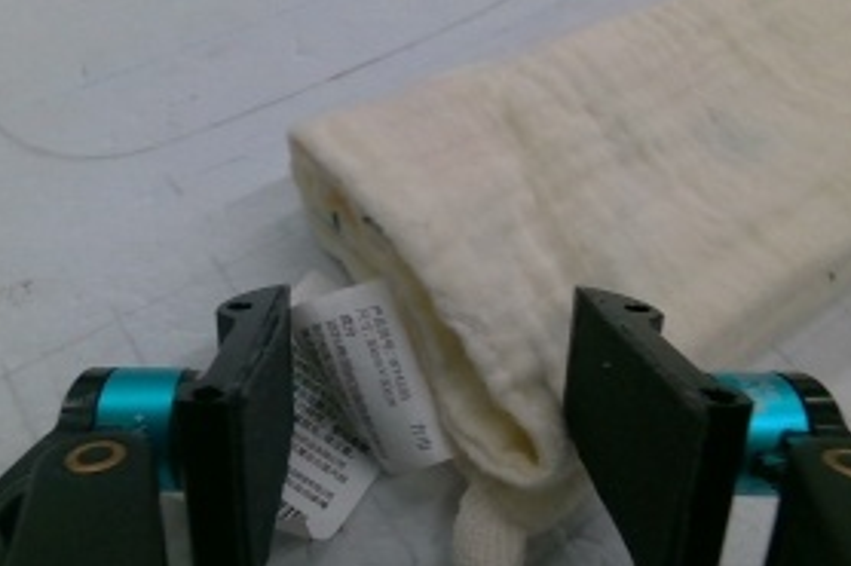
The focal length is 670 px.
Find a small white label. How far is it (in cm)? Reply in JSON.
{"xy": [347, 325], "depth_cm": 10.3}
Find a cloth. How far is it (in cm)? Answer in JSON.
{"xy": [674, 163], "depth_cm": 12.2}
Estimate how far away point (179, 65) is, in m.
0.15
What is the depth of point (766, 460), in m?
0.07
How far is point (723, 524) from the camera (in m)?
0.07
